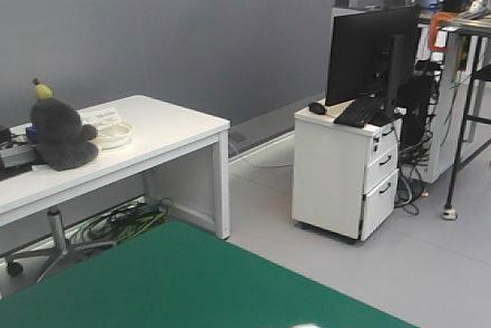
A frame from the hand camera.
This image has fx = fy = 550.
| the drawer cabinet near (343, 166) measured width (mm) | 540 |
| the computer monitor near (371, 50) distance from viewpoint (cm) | 252.0 |
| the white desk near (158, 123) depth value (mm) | 2333 |
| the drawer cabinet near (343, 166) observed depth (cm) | 250.3 |
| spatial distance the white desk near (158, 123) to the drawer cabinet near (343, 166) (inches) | 32.6 |
